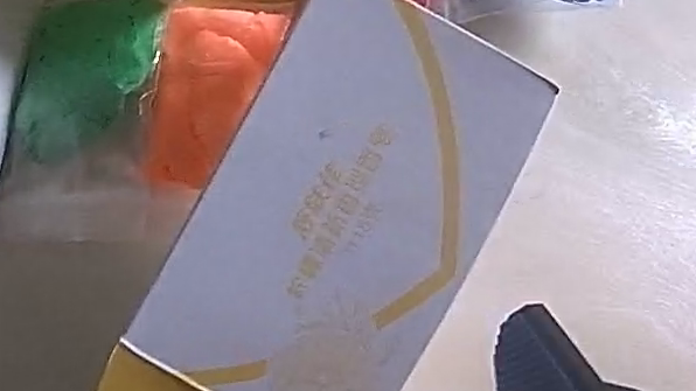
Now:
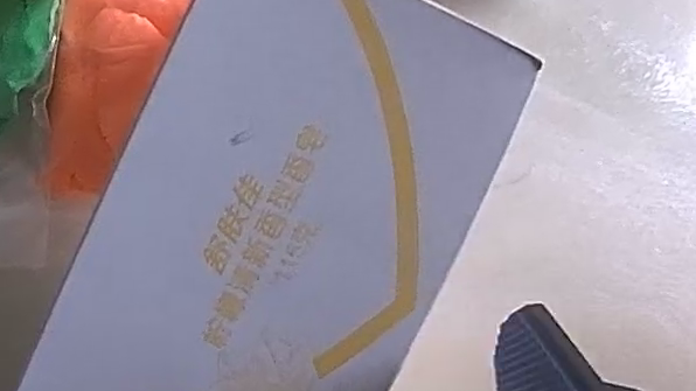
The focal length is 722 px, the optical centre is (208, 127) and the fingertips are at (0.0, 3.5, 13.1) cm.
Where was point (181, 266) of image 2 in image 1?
[273, 232]
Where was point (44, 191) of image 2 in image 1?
[144, 179]
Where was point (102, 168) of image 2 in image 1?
[199, 159]
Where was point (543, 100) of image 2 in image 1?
[558, 133]
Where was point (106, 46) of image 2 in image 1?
[202, 61]
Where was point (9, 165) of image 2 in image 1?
[111, 156]
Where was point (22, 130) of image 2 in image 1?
[126, 127]
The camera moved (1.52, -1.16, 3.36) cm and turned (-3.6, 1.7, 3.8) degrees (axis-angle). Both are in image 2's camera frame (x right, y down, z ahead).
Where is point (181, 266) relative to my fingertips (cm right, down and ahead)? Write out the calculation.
Match in image 1: (273, 232)
Lens distortion: small
Without the rotation = (273, 232) rotated by (3.6, -1.7, -3.8) degrees = (256, 182)
Shift in y = 182 − 266 = -84 px
Pixels from centre = 182 − 127 = 55 px
Depth = (focal length × move down − pixels from centre × move ahead) ÷ shift = (722 × (-1.16) − 55 × 3.36) ÷ (-84) = (-837.52 − 184.8) ÷ (-84) = -1022.32 ÷ (-84) = 12.2 cm
Right of the camera = (x − centre x) × depth ÷ focal length = (181 − 208) × 12.2 ÷ 722 = -0.5 cm
Down from the camera = (y − centre y) × depth ÷ focal length = (266 − 127) × 12.2 ÷ 722 = 2.3 cm
From the fingertips = (right, down, depth) − fingertips = (-0.5, 2.3, 12.2) − (0.0, 3.5, 13.1) = (-0.5, -1.2, -0.9) cm
Would the fingertips close on that exact spot? maybe
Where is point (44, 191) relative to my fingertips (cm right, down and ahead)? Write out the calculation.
Match in image 1: (144, 179)
Lens distortion: small
Without the rotation = (144, 179) rotated by (3.6, -1.7, -3.8) degrees = (125, 138)
Shift in x = 125 − 44 = 81 px
Pixels from centre = 125 − 208 = -83 px
Depth = (focal length × move right − pixels from centre × move ahead) ÷ shift = (722 × 1.52 − (-83) × 3.36) ÷ 81 = (1097.44 − (-278.88)) ÷ 81 = 1376.32 ÷ 81 = 17.0 cm
Right of the camera = (x − centre x) × depth ÷ focal length = (44 − 208) × 17.0 ÷ 722 = -3.9 cm
Down from the camera = (y − centre y) × depth ÷ focal length = (191 − 127) × 17.0 ÷ 722 = 1.5 cm
From the fingertips = (right, down, depth) − fingertips = (-3.9, 1.5, 17.0) − (0.0, 3.5, 13.1) = (-3.9, -2.0, 3.9) cm
Would the fingertips close on that exact spot? no
